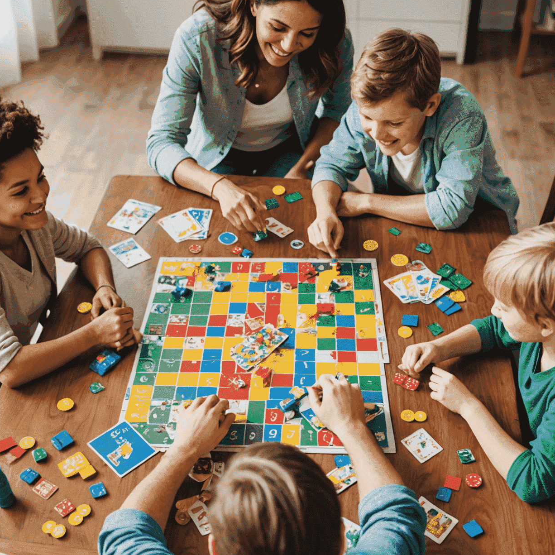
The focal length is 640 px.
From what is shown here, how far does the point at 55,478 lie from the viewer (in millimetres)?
1165

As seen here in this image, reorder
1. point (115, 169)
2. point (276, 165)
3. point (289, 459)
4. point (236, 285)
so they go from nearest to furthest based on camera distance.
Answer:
point (289, 459) < point (236, 285) < point (276, 165) < point (115, 169)

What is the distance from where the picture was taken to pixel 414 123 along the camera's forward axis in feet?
5.39

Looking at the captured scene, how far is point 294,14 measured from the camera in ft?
5.79

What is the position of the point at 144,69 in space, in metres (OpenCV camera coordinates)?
(-0.90, -1.40, 4.41)

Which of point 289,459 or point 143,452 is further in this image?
point 143,452

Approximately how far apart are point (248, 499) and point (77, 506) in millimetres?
499

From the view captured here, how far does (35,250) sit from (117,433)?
62 centimetres

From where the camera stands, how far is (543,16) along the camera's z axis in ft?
15.0

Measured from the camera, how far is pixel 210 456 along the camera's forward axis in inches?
46.8

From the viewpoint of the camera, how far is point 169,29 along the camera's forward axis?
14.0ft

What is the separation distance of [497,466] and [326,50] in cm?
138

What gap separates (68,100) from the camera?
407cm

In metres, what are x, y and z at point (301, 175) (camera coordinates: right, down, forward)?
(0.08, -0.34, 2.19)

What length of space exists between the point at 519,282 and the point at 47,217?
1.11 meters

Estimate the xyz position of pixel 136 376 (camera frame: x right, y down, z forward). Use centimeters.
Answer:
(-30, 21, 135)

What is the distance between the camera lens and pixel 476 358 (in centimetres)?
138

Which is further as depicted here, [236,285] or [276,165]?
[276,165]

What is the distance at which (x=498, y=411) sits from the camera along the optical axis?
126 cm

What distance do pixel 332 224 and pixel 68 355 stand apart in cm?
73

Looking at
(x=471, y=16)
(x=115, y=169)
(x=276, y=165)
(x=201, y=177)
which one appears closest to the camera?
(x=201, y=177)

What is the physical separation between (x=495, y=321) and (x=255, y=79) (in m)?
1.21
